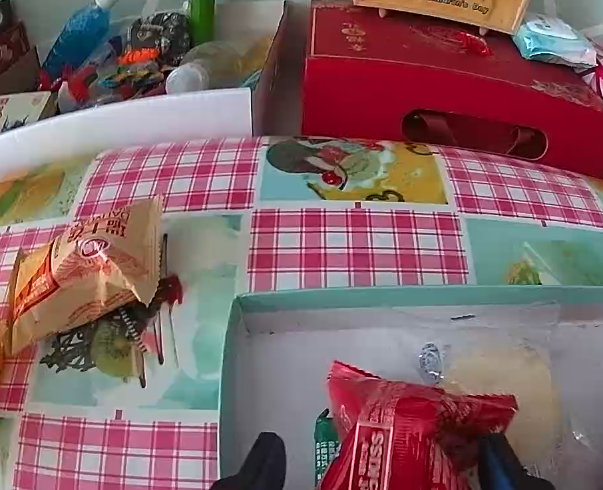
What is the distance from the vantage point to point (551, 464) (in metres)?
0.12

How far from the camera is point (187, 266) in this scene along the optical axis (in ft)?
0.75

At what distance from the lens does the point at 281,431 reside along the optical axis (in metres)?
0.17

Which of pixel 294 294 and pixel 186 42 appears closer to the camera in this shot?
pixel 294 294

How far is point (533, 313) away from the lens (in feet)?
0.64

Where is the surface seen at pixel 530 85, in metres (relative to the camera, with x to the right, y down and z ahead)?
(0.216, -0.174, 0.345)

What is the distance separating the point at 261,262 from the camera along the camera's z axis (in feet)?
0.75

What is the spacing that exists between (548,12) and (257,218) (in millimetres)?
573

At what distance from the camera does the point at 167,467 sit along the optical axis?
15.9 centimetres

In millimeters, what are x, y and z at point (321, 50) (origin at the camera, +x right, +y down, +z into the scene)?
(10, -180, 348)

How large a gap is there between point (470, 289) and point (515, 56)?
0.37 m

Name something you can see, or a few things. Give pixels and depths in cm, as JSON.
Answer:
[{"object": "red gift box", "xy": [448, 86], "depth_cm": 34.4}, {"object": "teal-rimmed white box", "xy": [448, 299], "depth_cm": 19.1}, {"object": "red snack pack", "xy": [414, 479], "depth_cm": 9.2}]

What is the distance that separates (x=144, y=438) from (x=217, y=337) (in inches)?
2.52

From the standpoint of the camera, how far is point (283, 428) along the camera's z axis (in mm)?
169

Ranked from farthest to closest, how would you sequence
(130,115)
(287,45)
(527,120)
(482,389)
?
(287,45)
(527,120)
(130,115)
(482,389)

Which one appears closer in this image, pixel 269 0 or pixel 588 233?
pixel 588 233

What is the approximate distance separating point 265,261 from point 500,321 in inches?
5.27

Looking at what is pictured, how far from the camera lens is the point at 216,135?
31.9cm
